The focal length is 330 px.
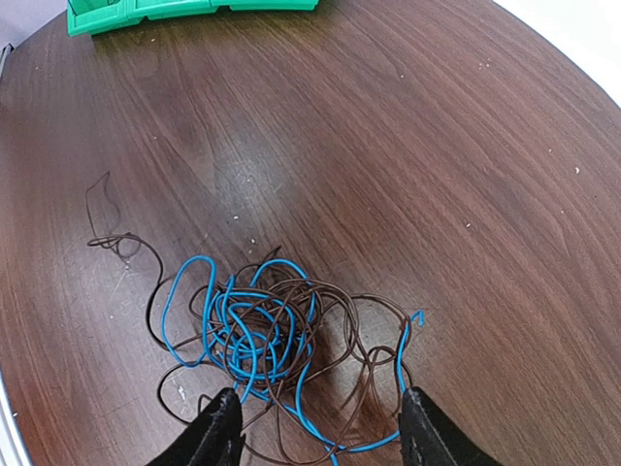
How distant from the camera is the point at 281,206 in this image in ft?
0.74

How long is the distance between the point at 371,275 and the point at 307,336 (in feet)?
0.18

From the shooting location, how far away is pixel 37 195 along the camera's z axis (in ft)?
0.82

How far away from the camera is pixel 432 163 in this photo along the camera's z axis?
9.17 inches

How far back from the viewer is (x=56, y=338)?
0.20 m

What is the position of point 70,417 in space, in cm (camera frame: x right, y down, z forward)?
(-18.6, 14.2, 17.3)

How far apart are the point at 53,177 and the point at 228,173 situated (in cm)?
19.8

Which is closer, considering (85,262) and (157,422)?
(157,422)

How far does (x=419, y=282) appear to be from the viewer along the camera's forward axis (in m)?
0.20

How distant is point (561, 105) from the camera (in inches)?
10.00

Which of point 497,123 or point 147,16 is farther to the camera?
point 147,16

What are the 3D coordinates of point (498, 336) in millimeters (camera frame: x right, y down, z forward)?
(119, 68, 184)

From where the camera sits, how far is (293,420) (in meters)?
0.17

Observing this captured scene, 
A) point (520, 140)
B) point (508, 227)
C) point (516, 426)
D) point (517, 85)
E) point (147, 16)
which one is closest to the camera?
point (516, 426)

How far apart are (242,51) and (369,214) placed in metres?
0.21

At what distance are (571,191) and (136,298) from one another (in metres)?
0.35

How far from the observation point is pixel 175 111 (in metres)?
0.27
